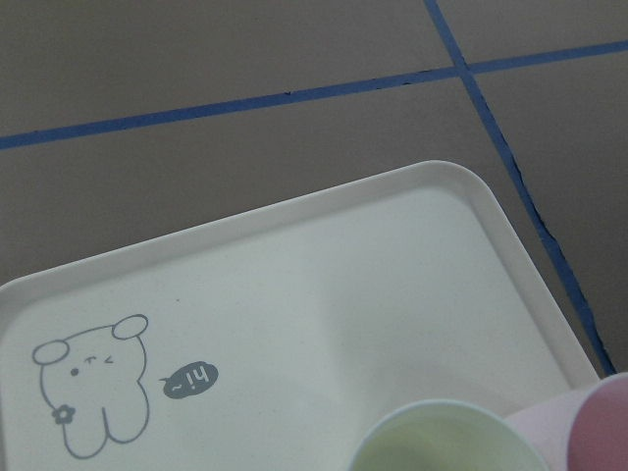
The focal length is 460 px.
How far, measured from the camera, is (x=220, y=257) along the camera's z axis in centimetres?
26.7

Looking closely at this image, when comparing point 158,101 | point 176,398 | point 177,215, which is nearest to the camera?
point 176,398

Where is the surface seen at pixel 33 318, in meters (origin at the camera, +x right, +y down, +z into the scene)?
(-0.151, 0.043, 0.245)

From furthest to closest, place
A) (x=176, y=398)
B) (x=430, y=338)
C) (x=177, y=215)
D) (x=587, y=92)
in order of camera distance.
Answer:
(x=587, y=92)
(x=177, y=215)
(x=430, y=338)
(x=176, y=398)

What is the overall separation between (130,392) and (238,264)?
0.087 metres

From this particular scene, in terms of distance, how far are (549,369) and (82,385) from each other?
0.819 ft

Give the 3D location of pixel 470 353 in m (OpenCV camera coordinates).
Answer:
(0.087, 0.064, 0.254)

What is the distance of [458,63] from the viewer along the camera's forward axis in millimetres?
344

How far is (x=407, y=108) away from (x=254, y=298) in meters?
0.174

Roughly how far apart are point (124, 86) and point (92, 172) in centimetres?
6.9

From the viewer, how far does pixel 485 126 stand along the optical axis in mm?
322

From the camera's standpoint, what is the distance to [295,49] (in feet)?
1.111

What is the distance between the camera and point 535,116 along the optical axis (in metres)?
0.328

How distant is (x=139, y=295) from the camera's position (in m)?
0.254

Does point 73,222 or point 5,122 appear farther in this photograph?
point 5,122

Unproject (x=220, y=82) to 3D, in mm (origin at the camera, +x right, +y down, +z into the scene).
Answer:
(-66, -109, 321)

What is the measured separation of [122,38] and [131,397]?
252mm

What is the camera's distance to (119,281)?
256 mm

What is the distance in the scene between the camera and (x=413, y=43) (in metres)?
0.349

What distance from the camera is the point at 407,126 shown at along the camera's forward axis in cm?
31.7

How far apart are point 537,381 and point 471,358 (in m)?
0.037

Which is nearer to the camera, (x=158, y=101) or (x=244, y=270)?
(x=244, y=270)

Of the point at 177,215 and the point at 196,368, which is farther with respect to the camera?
the point at 177,215
